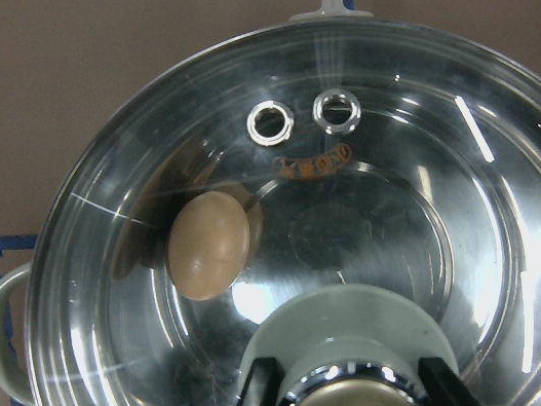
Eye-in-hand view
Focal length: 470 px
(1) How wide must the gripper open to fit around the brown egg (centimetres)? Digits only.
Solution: 4.1
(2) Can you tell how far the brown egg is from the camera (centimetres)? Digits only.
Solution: 23.9
